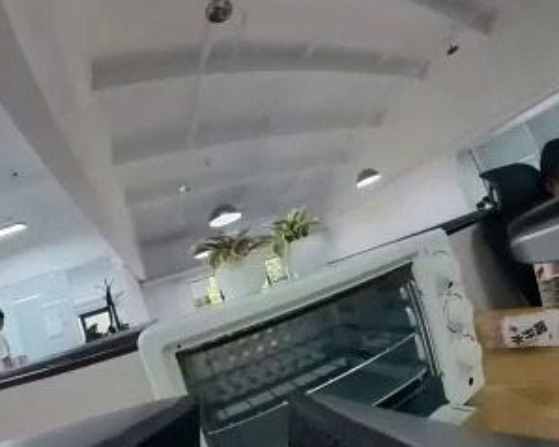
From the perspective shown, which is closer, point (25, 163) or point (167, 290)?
point (25, 163)

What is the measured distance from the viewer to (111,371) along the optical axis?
384mm

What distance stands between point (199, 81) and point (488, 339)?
369.2 cm

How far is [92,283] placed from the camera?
408.8 centimetres

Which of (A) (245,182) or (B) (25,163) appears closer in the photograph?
(B) (25,163)

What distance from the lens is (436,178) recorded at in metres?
5.570

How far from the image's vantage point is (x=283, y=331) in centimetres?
50.7

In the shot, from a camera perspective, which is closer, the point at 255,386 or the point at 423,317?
the point at 423,317

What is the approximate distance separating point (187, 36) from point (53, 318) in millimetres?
4518

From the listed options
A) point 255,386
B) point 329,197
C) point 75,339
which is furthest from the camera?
point 329,197

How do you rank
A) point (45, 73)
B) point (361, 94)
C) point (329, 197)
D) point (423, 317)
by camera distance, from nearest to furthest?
point (423, 317), point (45, 73), point (361, 94), point (329, 197)

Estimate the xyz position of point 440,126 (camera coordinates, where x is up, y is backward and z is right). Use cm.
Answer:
(188.8, -505.6, 306.4)

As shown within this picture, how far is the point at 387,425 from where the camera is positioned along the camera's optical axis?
0.194 feet

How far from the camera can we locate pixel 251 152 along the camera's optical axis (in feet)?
17.214

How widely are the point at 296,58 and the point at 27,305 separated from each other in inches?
220.98

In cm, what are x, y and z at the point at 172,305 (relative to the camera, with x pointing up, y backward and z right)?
(-172.9, -551.9, -224.8)

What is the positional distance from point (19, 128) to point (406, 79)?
18.841 feet

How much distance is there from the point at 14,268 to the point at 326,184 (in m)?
6.894

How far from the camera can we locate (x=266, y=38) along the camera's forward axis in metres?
3.120

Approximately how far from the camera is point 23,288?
3.514 metres

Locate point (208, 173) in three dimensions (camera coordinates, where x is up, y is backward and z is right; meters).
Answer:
(0.973, -5.217, -1.324)

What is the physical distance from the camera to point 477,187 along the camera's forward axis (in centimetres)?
510.7

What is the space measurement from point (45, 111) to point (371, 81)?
15.808ft
